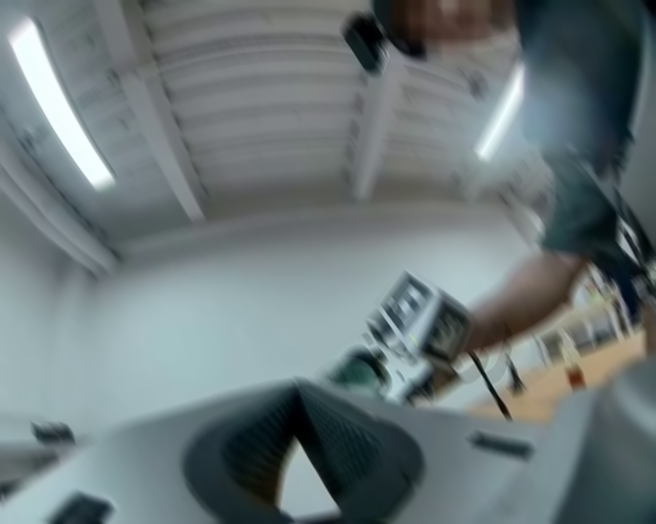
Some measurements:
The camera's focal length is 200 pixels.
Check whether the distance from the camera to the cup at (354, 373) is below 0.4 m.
Yes.
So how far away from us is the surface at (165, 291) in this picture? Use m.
1.4 m.
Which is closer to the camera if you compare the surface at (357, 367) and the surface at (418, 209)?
The surface at (357, 367).
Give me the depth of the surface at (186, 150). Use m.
1.2 m.
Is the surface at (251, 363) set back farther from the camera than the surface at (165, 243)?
No.
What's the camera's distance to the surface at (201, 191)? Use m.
1.4 m.
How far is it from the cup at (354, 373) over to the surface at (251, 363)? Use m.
1.2 m.
